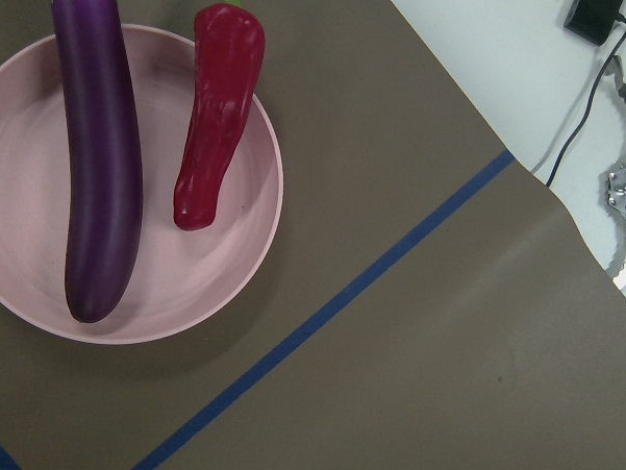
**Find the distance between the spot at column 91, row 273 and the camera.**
11.1 inches.

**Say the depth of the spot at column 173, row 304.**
12.5 inches.

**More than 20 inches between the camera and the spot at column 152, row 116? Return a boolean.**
False

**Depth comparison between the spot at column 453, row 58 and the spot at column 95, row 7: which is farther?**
The spot at column 453, row 58.

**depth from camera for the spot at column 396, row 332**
13.5 inches.

